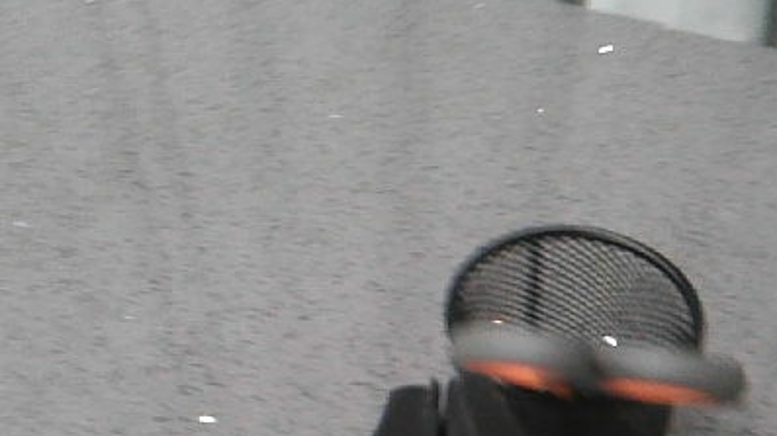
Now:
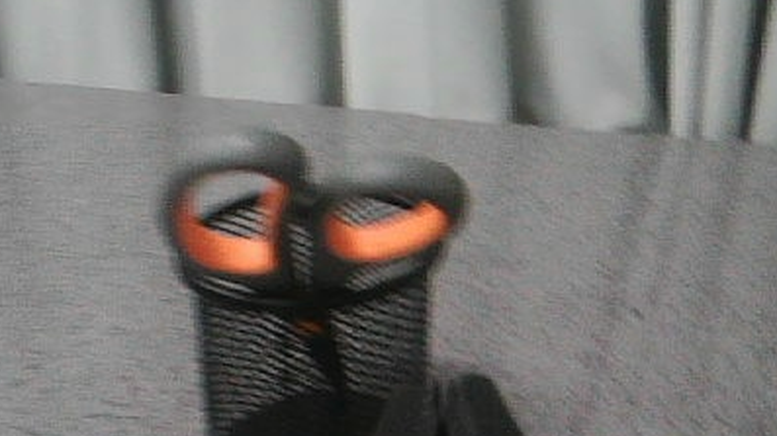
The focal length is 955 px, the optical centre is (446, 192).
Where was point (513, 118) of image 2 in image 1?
[766, 37]
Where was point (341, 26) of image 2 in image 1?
out of view
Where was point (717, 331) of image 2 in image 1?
out of view
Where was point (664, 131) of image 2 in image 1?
out of view
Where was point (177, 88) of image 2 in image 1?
out of view
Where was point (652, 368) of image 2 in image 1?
out of view
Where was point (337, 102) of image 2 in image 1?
out of view
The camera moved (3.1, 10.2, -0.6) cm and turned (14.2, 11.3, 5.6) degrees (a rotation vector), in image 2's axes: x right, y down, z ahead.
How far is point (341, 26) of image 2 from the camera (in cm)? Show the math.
Same point in image 1: out of view, so can't triangulate
Depth ≈ 71.3 cm
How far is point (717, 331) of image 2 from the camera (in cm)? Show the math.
Same point in image 1: out of view, so can't triangulate
Depth ≈ 44.4 cm
